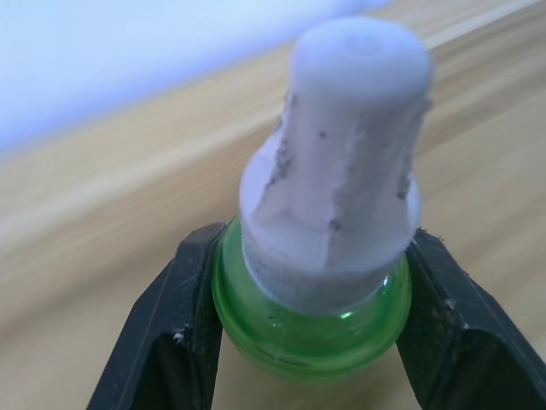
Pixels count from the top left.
Prompt: Which one is less deep in the scene, the spot at (228, 143) or the spot at (386, 287)?
1. the spot at (386, 287) 2. the spot at (228, 143)
Response: 1

Prompt: If I'm looking through this camera, how far away is the green liquid bottle at (316, 325)?
1. 97 mm 2. 61 mm 3. 38 mm 4. 24 mm
Response: 2

Prompt: How much distance lies between the spot at (228, 143) and the green liquid bottle at (316, 325), point to point?
1. 128 mm 2. 423 mm 3. 232 mm
Response: 1

